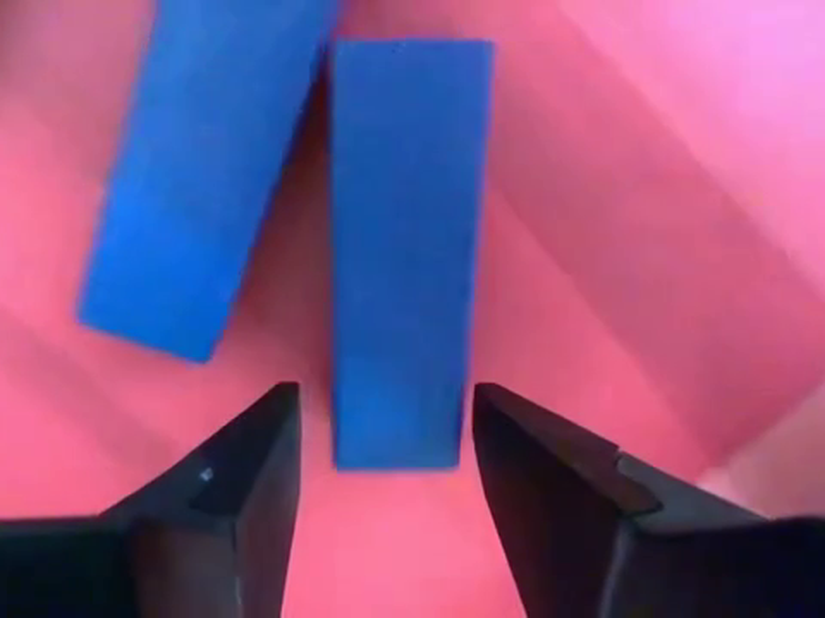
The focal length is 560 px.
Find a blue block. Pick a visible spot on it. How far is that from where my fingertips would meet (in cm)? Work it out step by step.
Where the fingertips would meet: at (404, 404), depth ≈ 10.9 cm
Blue block: at (408, 241), depth ≈ 9.1 cm
Ahead = object depth − fingertip depth = 9.1 − 10.9 = -1.8 cm
Right of the fingertips ≈ -0.1 cm
Down from the fingertips ≈ -3.0 cm
Distance = √(ahead² + right² + down²) = √((-1.8)² + (-0.1)² + (-3.0)²) = 3.5 cm
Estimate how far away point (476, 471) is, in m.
0.128
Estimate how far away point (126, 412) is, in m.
0.122
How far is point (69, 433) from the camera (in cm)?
12.4
